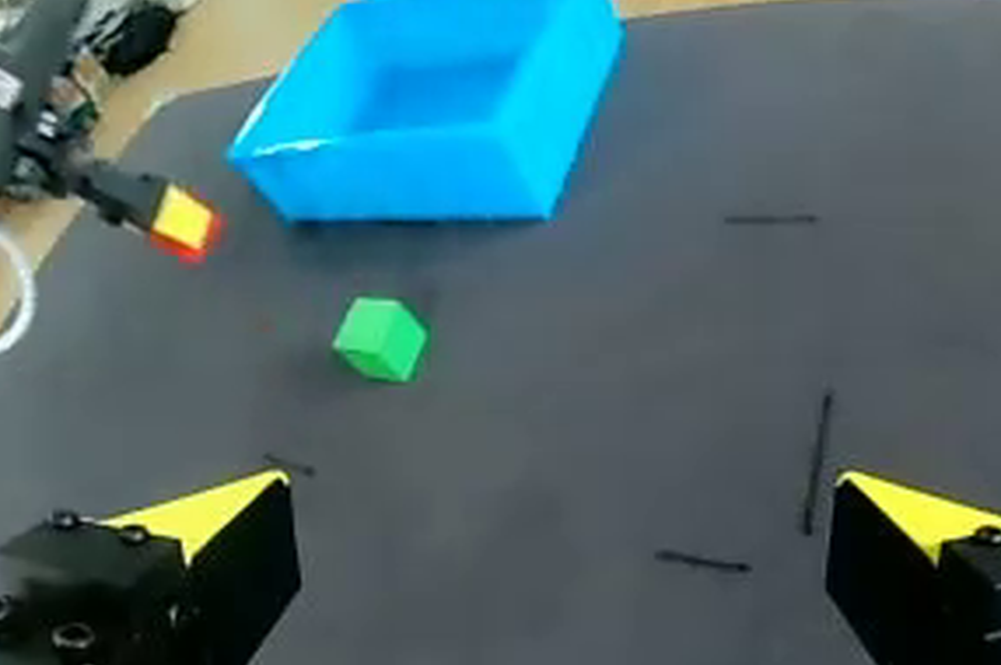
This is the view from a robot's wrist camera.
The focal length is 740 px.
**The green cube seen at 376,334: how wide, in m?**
0.047m

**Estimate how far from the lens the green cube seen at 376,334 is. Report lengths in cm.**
35.6cm

